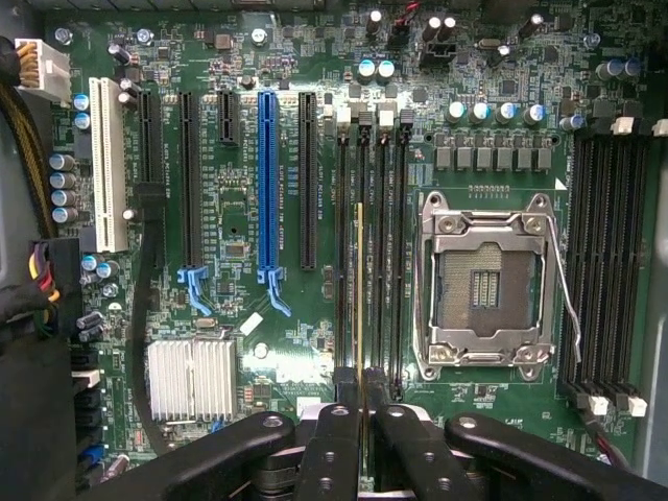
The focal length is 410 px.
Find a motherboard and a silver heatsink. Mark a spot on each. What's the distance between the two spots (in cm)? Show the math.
Motherboard: pixel (411, 187), depth ~ 21.7 cm
Silver heatsink: pixel (191, 373), depth ~ 22.0 cm
Offset in the image plane ~ 15.4 cm
Depth offset = 22.0 - 21.7 = 0.3 cm
Distance = sqrt(offset in the image plane**2 + depth offset**2) = sqrt(15.4**2 + 0.3**2) = 15.4 cm
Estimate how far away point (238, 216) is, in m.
0.22
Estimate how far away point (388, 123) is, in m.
0.19
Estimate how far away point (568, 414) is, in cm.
23.0
